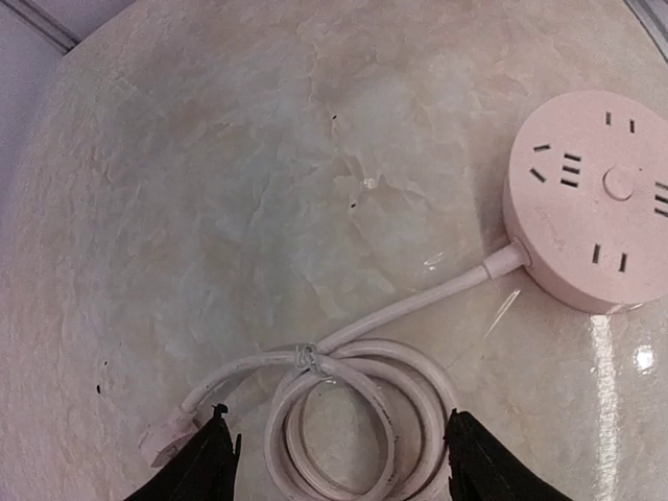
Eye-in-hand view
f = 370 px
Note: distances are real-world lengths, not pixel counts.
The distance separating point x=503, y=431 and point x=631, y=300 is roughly 0.08 m.
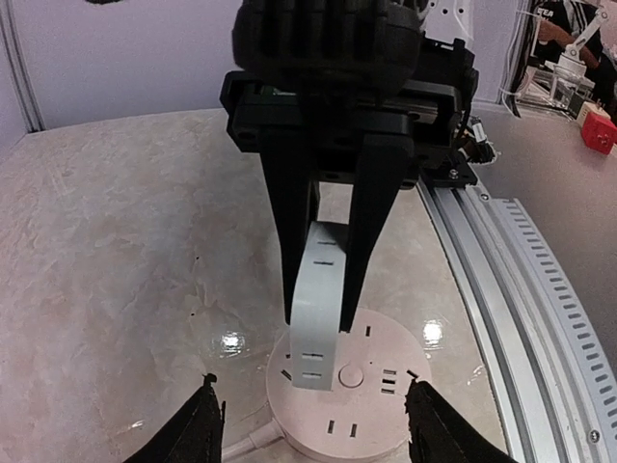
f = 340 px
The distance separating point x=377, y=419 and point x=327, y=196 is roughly 0.24 m.
